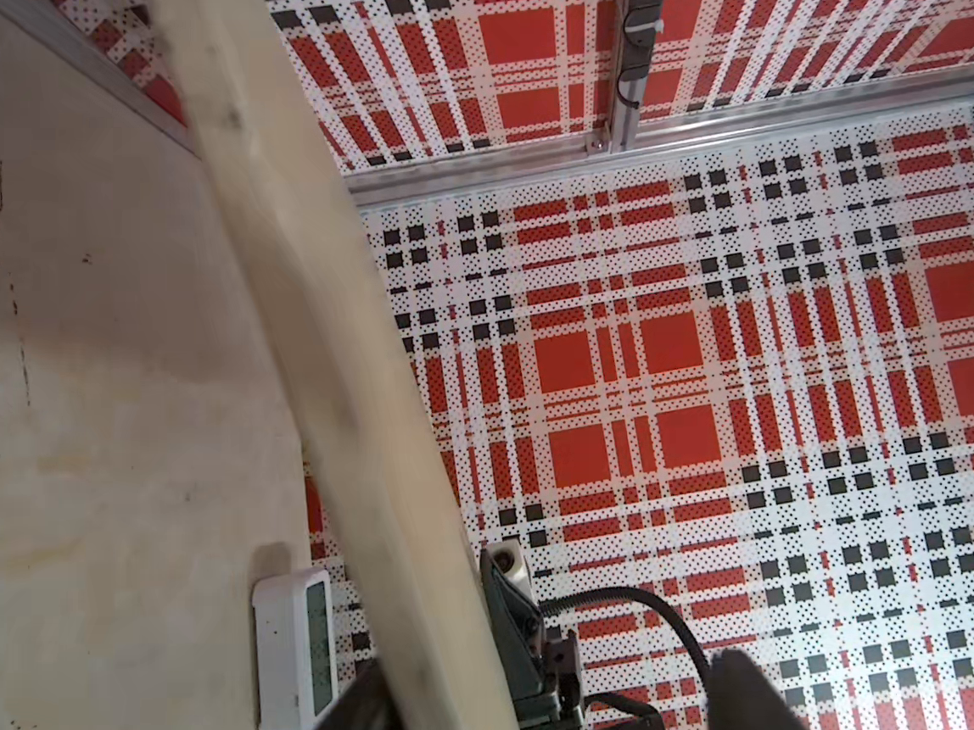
[request] Can you confirm the wooden strip lies to the right of the end effector?
[reply] No.
[request] To center the gripper's aim on the wooden strip, which vertical direction in the camera picture?
[reply] Up.
